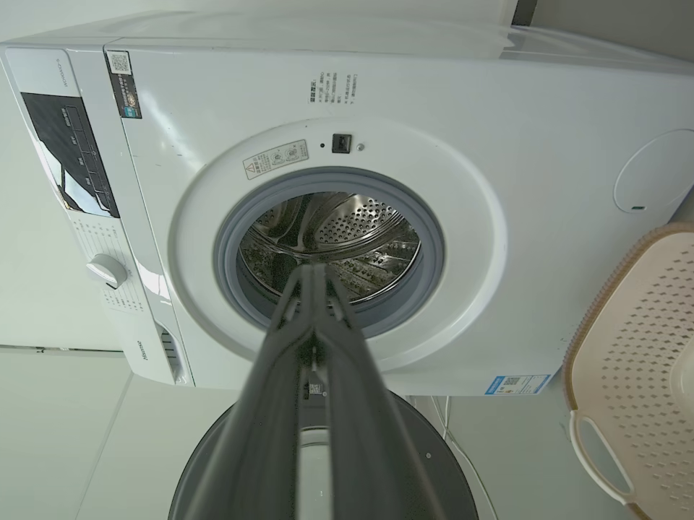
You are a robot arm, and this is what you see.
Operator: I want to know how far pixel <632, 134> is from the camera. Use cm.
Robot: 42.5 cm
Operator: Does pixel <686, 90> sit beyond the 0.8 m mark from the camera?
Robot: no
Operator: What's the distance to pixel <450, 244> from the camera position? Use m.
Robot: 0.525 m
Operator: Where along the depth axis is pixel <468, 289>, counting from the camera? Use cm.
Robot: 58.1 cm
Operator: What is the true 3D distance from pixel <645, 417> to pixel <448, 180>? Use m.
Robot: 0.413 m
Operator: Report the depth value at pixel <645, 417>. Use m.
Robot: 0.501 m
